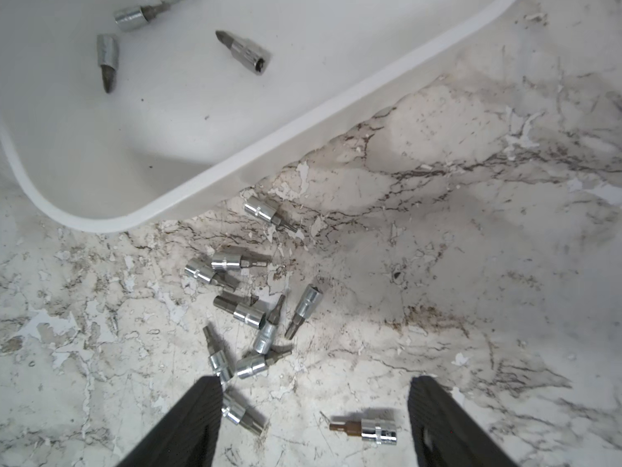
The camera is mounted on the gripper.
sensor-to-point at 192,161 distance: 18.0 centimeters.
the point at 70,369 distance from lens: 18.7 centimeters.
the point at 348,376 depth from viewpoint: 16.8 centimeters.
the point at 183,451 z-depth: 7.3 centimeters.
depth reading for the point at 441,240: 16.5 centimeters.
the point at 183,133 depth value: 18.1 centimeters.
